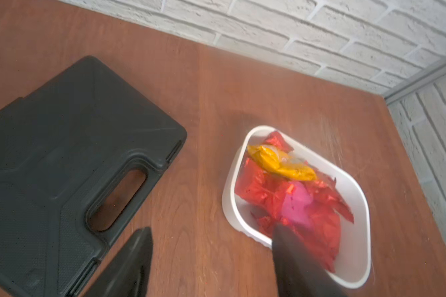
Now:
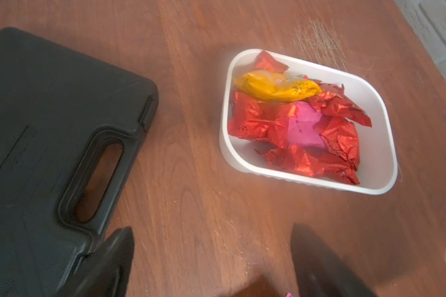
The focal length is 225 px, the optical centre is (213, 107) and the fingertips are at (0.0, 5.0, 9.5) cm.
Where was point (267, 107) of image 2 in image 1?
[269, 179]
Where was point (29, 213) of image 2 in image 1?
[65, 209]
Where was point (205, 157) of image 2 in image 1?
[206, 205]
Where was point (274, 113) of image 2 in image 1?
[275, 186]
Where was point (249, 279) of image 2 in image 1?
out of view
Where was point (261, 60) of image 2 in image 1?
[273, 137]
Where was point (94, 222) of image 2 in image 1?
[108, 233]
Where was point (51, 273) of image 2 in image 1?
[68, 267]
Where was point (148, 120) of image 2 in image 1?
[172, 160]
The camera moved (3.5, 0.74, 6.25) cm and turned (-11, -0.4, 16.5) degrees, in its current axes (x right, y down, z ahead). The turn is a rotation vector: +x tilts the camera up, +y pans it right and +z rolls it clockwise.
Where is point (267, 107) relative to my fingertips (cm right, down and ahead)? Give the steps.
Match in image 1: (269, 179)
Lens distortion: small
With the camera's turn undone = (269, 179) rotated by (11, 0.4, -16.5) degrees = (280, 116)
Shift in x = 280 - 267 = 13 px
Pixels from centre = 280 - 213 = 67 px
Depth = (focal length × move right - pixels from centre × move ahead) / shift = (225 × 3.5 - 67 × 6.25) / 13 = (787.5 - 418.75) / 13 = 368.75 / 13 = 28.4 cm
Right of the camera = (x - centre x) × depth / focal length = (267 - 213) × 28.4 / 225 = 6.8 cm
Down from the camera = (y - centre y) × depth / focal length = (107 - 107) × 28.4 / 225 = 0.0 cm
Offset = (right, down, depth) - fingertips = (6.8, 0.0, 28.4) - (0.0, 5.0, 9.5) = (6.8, -5.0, 18.9) cm
Between the fingers? no
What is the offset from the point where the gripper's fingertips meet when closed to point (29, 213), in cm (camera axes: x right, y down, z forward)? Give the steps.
Match in image 1: (65, 209)
Lens distortion: small
With the camera's turn undone = (65, 209) rotated by (11, 0.4, -16.5) degrees = (105, 194)
Shift in x = 105 - 29 = 76 px
Pixels from centre = 105 - 213 = -108 px
Depth = (focal length × move right - pixels from centre × move ahead) / shift = (225 × 3.5 - (-108) × 6.25) / 76 = (787.5 - (-675)) / 76 = 1462.5 / 76 = 19.2 cm
Right of the camera ≈ -15.8 cm
Down from the camera ≈ 8.5 cm
Offset = (right, down, depth) - fingertips = (-15.8, 8.5, 19.2) - (0.0, 5.0, 9.5) = (-15.8, 3.5, 9.7) cm
Between the fingers? no
